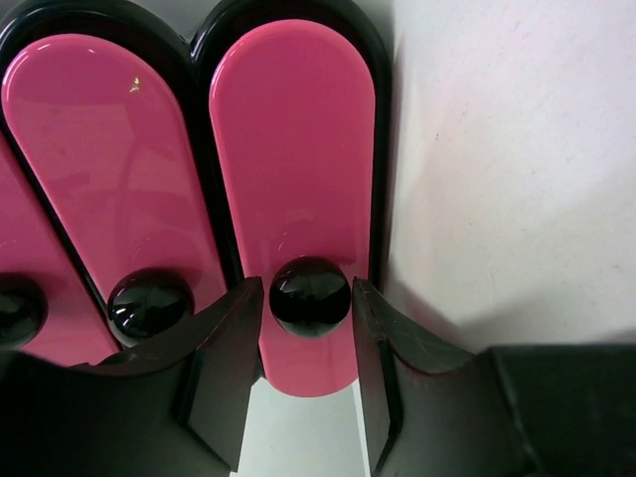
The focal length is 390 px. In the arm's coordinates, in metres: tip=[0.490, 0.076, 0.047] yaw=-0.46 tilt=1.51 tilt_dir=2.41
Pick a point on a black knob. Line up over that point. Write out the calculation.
Black knob: pixel (310, 292)
Where the gripper would land: (304, 287)
Error right in the picture ≈ 0.006 m
Error up in the picture ≈ 0.003 m
Picture right, in the arm's axes = (cos(yaw), sin(yaw)) = (cos(-0.46), sin(-0.46)) = (0.896, -0.444)
Picture up, in the arm's axes = (-sin(yaw), cos(yaw)) = (0.444, 0.896)
Move = error right × picture right + error up × picture up = 0.006 × (0.896, -0.444) + 0.003 × (0.444, 0.896) = (0.007, 0.000) m
New position = tip + move = (0.490, 0.076) + (0.007, 0.000) = (0.497, 0.076) m
Length of the move = √(0.007² + 0.000²) = 0.007 m
Already lined up (within 0.02 m)? 0.007 < 0.02, so yes
